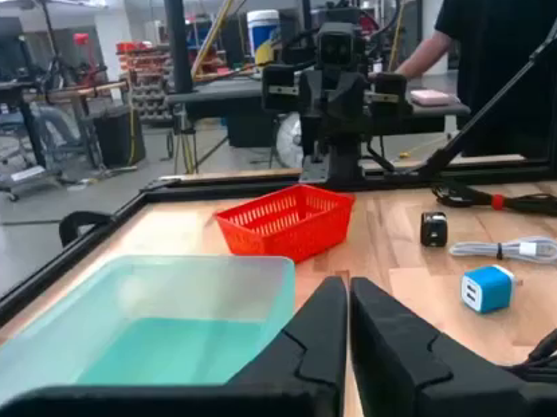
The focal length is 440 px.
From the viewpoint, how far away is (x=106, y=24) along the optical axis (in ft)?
13.510

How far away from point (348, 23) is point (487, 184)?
1.108ft

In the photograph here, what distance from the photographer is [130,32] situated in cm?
418.8

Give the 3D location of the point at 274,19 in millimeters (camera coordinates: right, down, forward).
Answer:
(-10, -610, 1420)

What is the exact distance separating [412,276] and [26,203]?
317.9 cm

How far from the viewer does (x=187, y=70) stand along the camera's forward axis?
1.056 metres

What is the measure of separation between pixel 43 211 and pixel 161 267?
2773 millimetres

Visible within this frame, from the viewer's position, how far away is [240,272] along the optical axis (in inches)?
15.93

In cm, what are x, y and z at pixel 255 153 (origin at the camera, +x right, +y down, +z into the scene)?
(-17.4, -43.6, 350.1)

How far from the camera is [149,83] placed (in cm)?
361.3

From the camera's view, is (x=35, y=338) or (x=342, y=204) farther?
(x=342, y=204)

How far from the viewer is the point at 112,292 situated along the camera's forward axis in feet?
1.393

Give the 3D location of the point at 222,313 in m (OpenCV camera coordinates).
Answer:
(-0.054, 0.102, 0.424)

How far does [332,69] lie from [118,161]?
10.929 ft

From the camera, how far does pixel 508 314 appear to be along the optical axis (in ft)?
1.243

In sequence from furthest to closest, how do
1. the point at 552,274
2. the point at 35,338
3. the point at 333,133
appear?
the point at 333,133 > the point at 552,274 > the point at 35,338

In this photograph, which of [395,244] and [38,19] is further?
[38,19]

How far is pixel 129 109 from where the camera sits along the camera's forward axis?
11.672 ft

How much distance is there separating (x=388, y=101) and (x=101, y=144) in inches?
131.70

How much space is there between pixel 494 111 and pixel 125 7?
4.212 m

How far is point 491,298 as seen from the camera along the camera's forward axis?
382 mm

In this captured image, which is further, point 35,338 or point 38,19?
point 38,19

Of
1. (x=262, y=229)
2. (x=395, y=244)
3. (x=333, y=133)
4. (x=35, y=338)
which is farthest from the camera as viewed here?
(x=333, y=133)
